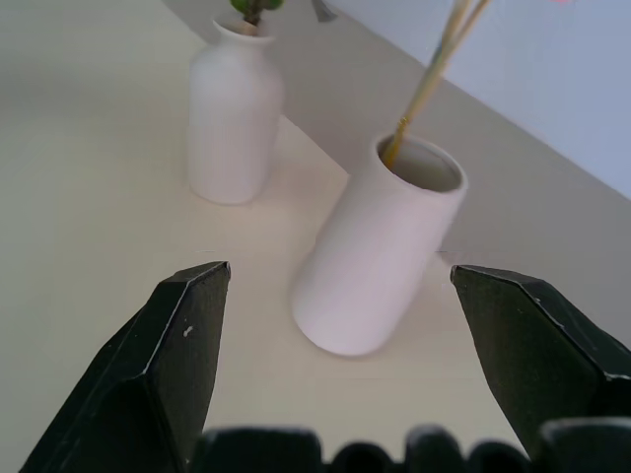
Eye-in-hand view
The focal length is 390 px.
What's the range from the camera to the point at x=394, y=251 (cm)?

roughly 20.9 centimeters

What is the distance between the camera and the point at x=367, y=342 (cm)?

roughly 25.9 centimeters

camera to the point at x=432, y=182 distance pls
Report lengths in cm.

roughly 22.6 centimeters

